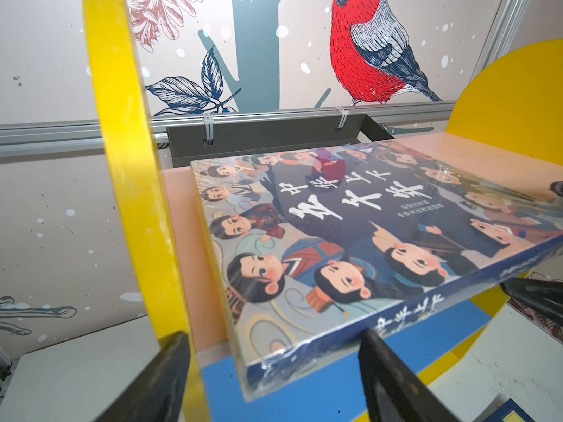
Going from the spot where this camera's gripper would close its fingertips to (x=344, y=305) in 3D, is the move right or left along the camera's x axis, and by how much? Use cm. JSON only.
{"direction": "right", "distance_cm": 2.9}

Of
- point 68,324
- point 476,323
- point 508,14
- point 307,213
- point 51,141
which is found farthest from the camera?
point 508,14

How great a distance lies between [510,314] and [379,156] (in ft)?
2.236

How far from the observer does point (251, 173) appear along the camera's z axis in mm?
192

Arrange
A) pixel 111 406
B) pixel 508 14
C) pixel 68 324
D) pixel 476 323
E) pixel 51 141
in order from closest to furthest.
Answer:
pixel 111 406
pixel 51 141
pixel 476 323
pixel 68 324
pixel 508 14

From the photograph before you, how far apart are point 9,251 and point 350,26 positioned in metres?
0.739

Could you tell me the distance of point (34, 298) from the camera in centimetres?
44.8

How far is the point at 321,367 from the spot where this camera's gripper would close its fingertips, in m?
0.022

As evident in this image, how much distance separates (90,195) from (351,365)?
51.0 cm

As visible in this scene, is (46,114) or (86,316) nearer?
(46,114)

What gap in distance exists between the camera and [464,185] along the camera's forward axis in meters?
0.200

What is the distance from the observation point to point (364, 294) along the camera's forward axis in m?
0.101

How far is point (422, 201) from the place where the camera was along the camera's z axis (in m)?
0.173

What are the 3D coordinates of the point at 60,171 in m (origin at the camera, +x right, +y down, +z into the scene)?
(-0.363, -0.062, 0.375)

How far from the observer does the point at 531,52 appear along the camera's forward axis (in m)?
0.329

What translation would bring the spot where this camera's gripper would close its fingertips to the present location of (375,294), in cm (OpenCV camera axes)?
(4.4, -1.6, 0.6)

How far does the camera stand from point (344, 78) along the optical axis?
51.7cm

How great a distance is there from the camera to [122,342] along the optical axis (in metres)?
0.506

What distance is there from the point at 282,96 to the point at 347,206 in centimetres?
39.1

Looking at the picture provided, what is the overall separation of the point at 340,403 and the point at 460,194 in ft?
0.965

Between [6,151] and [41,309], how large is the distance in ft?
1.056

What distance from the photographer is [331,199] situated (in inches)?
6.56

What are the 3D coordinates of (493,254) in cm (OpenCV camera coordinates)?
(11.1, 2.1, 13.0)

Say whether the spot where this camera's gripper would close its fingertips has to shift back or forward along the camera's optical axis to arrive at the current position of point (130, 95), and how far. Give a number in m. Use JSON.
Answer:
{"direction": "back", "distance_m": 0.027}

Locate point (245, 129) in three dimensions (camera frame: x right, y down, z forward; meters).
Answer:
(-0.066, -0.138, 0.425)

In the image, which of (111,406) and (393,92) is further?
(393,92)

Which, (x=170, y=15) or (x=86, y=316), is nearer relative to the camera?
(x=170, y=15)
